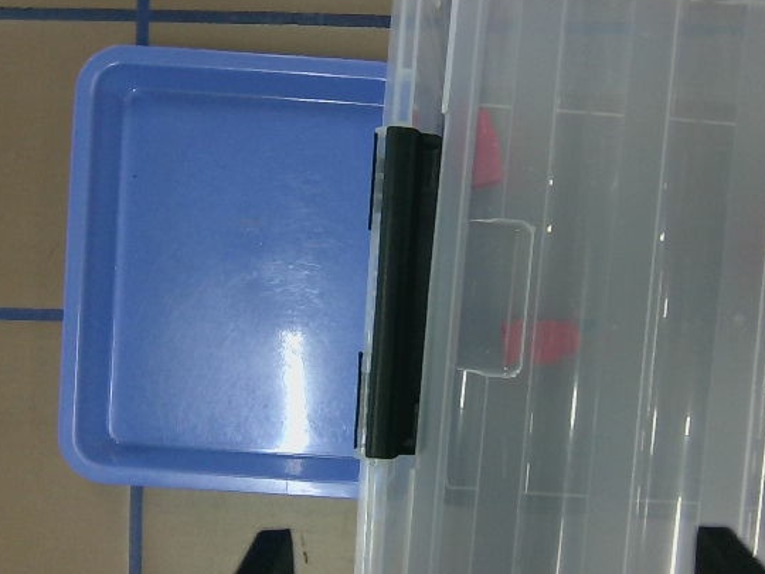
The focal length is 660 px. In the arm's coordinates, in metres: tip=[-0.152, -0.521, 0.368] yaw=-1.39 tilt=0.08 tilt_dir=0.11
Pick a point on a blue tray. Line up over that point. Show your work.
Blue tray: pixel (218, 252)
Spot straight below the gripper: (460, 361)
Error right in the picture ≈ -0.191 m
Error up in the picture ≈ 0.090 m
Picture right, in the arm's axes = (cos(yaw), sin(yaw)) = (cos(-1.39), sin(-1.39)) = (0.180, -0.984)
Picture up, in the arm's axes = (-sin(yaw), cos(yaw)) = (0.984, 0.180)
Move = error right × picture right + error up × picture up = -0.191 × (0.180, -0.984) + 0.090 × (0.984, 0.180) = (0.054, 0.204) m
Target = tip + move = (-0.152, -0.521) + (0.054, 0.204) = (-0.098, -0.317) m
Length of the move = √(0.054² + 0.204²) = 0.211 m
Lined up already (within 0.02 m)? 0.211 ≥ 0.02, so no
